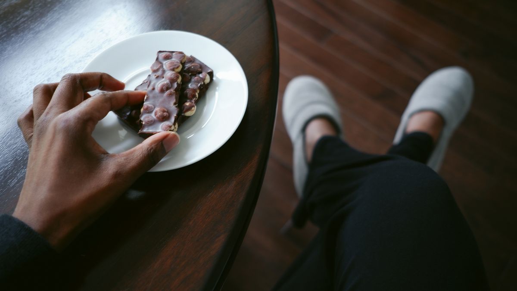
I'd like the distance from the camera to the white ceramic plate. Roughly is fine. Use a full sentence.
The picture puts the white ceramic plate at a depth of 0.45 m.
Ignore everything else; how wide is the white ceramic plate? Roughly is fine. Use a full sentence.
The estimated width of the white ceramic plate is 0.17 m.
